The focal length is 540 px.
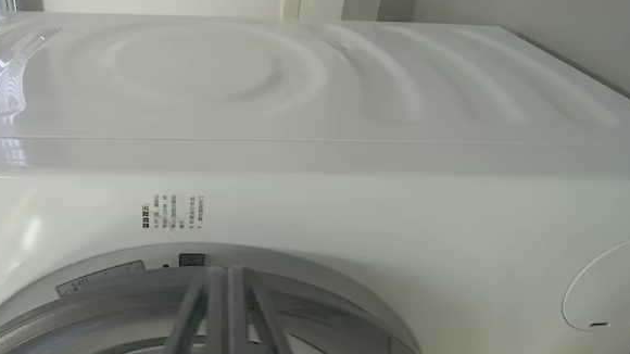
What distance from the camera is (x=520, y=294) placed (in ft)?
1.491

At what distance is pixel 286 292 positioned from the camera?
350 millimetres

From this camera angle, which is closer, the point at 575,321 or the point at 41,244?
the point at 41,244

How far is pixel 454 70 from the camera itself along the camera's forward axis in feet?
1.802

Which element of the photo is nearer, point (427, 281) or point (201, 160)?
point (201, 160)

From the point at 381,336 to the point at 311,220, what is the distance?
9.5 centimetres

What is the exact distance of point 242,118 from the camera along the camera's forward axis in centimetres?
41.1

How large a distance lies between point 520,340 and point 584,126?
18.6 centimetres

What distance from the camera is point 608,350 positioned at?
0.515m

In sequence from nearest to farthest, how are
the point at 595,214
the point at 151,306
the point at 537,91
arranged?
the point at 151,306 → the point at 595,214 → the point at 537,91

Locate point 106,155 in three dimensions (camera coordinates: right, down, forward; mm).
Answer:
(-141, -15, 345)

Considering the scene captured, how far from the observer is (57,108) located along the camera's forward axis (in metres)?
0.390

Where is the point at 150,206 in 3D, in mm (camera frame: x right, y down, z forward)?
(-111, 21, 346)

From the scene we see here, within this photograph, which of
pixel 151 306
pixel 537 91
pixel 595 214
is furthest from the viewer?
pixel 537 91

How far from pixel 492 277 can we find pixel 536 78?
0.724ft

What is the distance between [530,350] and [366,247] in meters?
0.205

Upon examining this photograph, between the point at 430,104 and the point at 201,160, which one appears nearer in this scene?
the point at 201,160

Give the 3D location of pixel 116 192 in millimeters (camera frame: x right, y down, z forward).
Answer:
(-131, 11, 336)

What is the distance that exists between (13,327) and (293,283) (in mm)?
198

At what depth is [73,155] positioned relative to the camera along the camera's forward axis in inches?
13.34

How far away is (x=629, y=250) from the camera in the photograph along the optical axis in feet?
1.479

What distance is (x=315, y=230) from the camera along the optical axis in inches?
15.06
